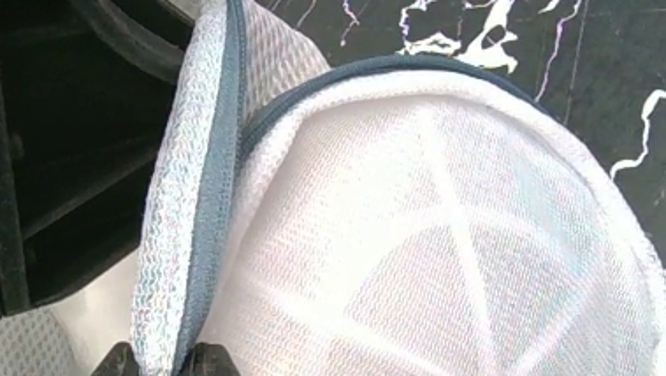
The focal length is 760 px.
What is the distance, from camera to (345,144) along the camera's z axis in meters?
0.169

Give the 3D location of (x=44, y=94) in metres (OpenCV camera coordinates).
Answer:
(-0.051, -0.017, 0.132)

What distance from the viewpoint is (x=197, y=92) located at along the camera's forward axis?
0.140 metres

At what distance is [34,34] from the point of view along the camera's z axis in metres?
0.122

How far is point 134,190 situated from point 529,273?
0.306ft

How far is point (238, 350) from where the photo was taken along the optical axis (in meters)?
0.149

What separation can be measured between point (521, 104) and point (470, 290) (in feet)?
0.164

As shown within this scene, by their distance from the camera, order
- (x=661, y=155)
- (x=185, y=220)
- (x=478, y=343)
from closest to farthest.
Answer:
(x=185, y=220) < (x=478, y=343) < (x=661, y=155)

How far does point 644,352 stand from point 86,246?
5.88 inches

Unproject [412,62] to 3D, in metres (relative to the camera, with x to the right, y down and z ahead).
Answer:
(0.017, -0.028, 0.185)

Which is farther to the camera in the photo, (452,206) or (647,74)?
(647,74)

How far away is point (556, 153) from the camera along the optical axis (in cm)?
20.3

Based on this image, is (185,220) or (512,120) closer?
(185,220)

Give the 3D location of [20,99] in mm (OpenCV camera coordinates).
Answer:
(-55, -16, 129)

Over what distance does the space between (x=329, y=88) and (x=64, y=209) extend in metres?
0.062

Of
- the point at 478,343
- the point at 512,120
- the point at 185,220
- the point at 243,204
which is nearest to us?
the point at 185,220

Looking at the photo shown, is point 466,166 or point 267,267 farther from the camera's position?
point 466,166

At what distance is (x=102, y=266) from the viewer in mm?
163

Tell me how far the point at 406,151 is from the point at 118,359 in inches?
3.26

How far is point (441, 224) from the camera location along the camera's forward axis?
17.5 centimetres

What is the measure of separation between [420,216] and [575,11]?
13.7 centimetres

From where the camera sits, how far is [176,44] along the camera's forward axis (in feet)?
0.516

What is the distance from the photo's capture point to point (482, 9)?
11.51 inches
